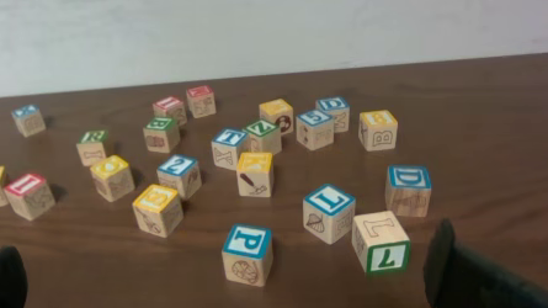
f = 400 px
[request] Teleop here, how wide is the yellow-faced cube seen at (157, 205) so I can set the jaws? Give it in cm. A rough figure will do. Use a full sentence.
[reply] The estimated width of the yellow-faced cube seen at (157, 205) is 5 centimetres.
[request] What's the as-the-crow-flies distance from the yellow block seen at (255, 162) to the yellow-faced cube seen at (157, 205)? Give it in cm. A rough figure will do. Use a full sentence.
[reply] Measured point to point, the yellow block seen at (255, 162) and the yellow-faced cube seen at (157, 205) are 10 centimetres apart.
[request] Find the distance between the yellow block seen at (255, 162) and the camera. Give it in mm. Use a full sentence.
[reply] Along the camera's viewing axis, the yellow block seen at (255, 162) is 369 millimetres out.
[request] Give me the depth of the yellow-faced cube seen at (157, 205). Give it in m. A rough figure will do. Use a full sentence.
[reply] The yellow-faced cube seen at (157, 205) sits 0.34 metres from the camera.
